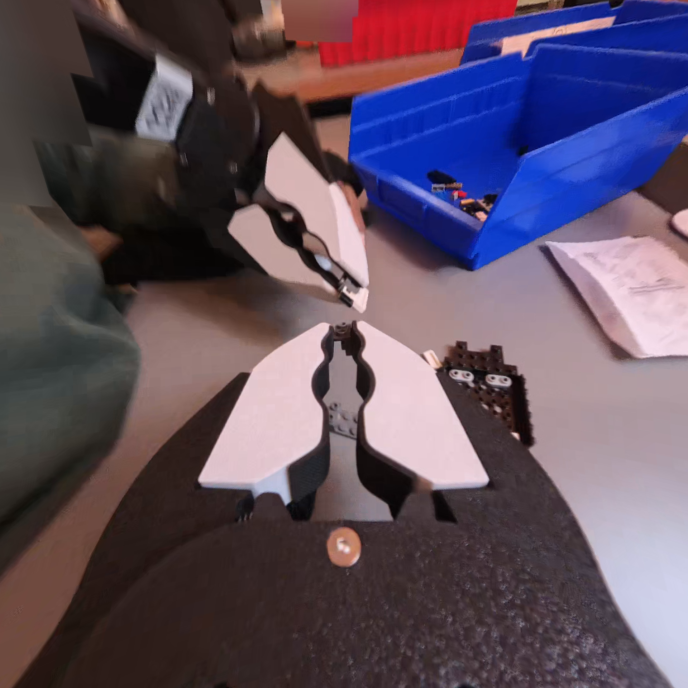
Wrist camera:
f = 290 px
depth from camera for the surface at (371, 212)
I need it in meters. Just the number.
0.353
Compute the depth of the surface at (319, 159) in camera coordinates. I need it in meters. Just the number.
0.151
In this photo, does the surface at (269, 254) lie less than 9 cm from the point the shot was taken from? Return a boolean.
False
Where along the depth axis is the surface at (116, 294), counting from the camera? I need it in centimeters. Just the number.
30.9
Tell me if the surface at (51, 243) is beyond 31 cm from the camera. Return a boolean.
False
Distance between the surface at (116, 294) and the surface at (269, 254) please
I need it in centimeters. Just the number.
24.0
